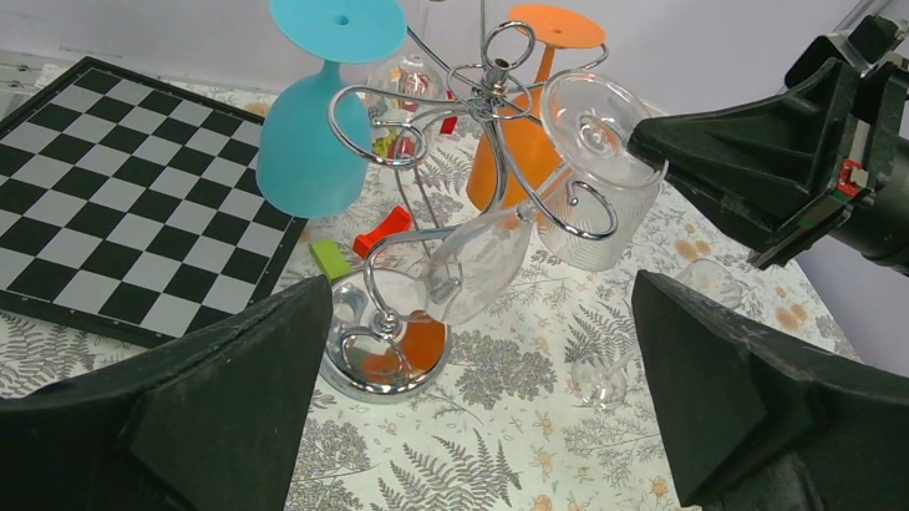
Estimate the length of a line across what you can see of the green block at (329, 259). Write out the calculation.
Real span ≈ 4.9 cm
Opposite edges: (318, 240), (340, 277)
Span in pixels = sqrt((340 - 318)^2 + (277 - 240)^2) = 43 px
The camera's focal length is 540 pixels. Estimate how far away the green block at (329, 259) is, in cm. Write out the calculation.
Distance from the camera = focal length * real span / span in pixels = 540 * 4.9 / 43 = 61.5 cm
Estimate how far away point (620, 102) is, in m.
0.26
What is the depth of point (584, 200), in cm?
25.4
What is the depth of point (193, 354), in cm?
8.7
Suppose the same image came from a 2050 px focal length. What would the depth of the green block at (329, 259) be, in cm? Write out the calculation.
Distance from the camera = focal length * real span / span in pixels = 2050 * 4.9 / 43 = 233.6 cm
